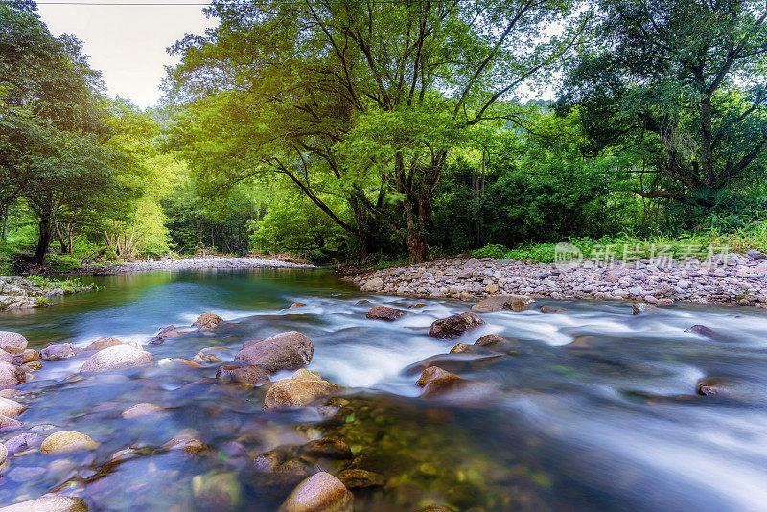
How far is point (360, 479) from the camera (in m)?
1.661
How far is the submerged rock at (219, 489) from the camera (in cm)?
160.3
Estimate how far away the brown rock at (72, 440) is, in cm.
186.1
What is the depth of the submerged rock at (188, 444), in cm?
192.0
